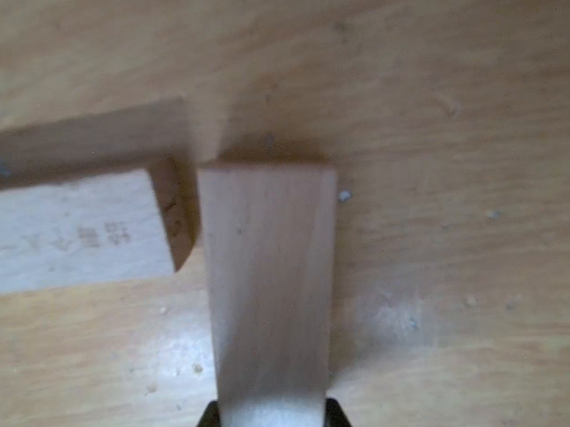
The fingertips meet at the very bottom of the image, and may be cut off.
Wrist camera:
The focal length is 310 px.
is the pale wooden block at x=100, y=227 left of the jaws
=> Yes
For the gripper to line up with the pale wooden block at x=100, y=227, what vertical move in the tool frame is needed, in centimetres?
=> Up 5.8 centimeters
